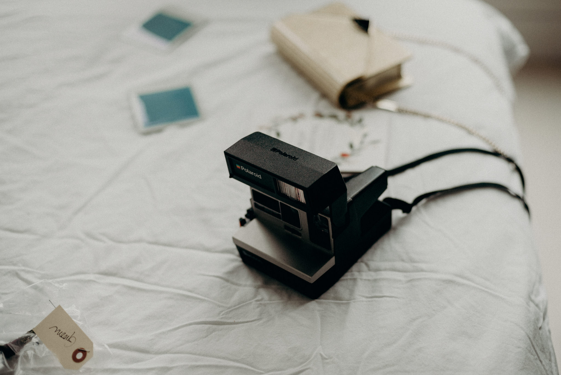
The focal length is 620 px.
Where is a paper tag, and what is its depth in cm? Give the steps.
Position in the image: (65, 339)
Edges: (46, 316), (85, 362)
Size in pixels = sqrt((85 - 46)**2 + (362 - 316)**2) = 60 px
Real size ~ 5.6 cm
Depth = focal length * real size / size in pixels = 620 * 5.6 / 60 = 57.9 cm
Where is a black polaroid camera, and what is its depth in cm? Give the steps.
Position in the image: (305, 212)
Edges: (225, 151), (359, 256)
Size in pixels = sqrt((359 - 225)**2 + (256 - 151)**2) = 170 px
Real size ~ 16.3 cm
Depth = focal length * real size / size in pixels = 620 * 16.3 / 170 = 59.4 cm
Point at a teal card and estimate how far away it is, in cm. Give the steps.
Position in the image: (169, 107)
Edges: (145, 110), (195, 103)
Size in pixels = sqrt((195 - 145)**2 + (110 - 103)**2) = 50 px
Real size ~ 7.0 cm
Depth = focal length * real size / size in pixels = 620 * 7.0 / 50 = 86.8 cm
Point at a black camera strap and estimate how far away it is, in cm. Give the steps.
Position in the image: (455, 189)
Edges: (383, 200), (523, 174)
Size in pixels = sqrt((523 - 383)**2 + (200 - 174)**2) = 142 px
Real size ~ 16.1 cm
Depth = focal length * real size / size in pixels = 620 * 16.1 / 142 = 70.3 cm
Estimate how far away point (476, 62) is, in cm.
88.7
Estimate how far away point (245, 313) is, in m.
0.602
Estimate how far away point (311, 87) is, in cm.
87.6
